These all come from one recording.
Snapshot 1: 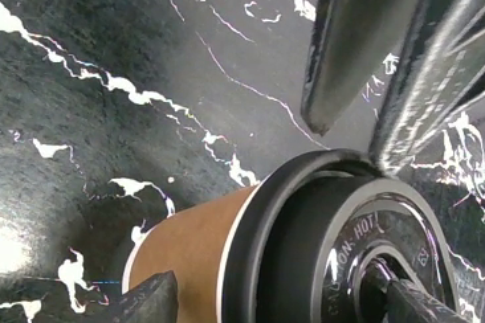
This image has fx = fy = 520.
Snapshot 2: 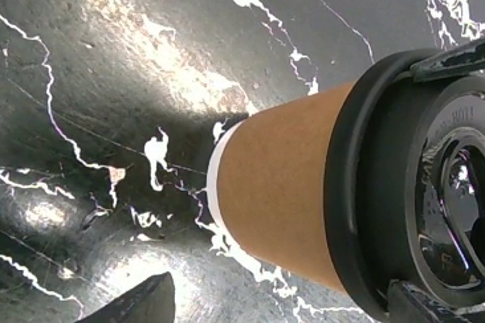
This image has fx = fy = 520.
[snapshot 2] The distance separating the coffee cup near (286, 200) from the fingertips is 0.032 m.
